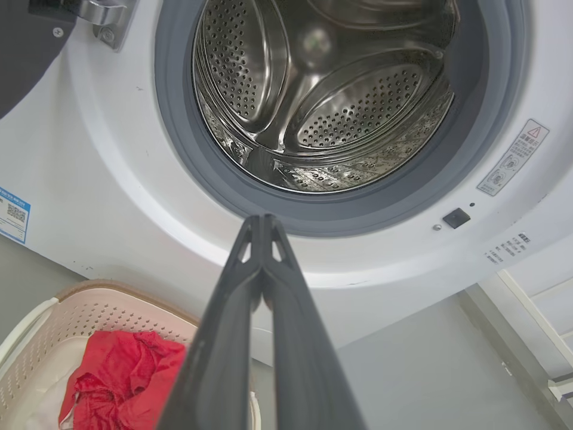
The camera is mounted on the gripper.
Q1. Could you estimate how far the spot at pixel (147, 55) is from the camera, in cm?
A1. 27.0 cm.

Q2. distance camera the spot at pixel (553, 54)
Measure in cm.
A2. 24.4 cm.

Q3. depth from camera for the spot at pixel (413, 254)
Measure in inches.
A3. 15.7 in.

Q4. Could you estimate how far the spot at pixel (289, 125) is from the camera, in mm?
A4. 713 mm.

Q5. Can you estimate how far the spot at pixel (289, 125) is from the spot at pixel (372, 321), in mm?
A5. 474 mm.

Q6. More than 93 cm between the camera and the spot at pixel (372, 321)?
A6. No.

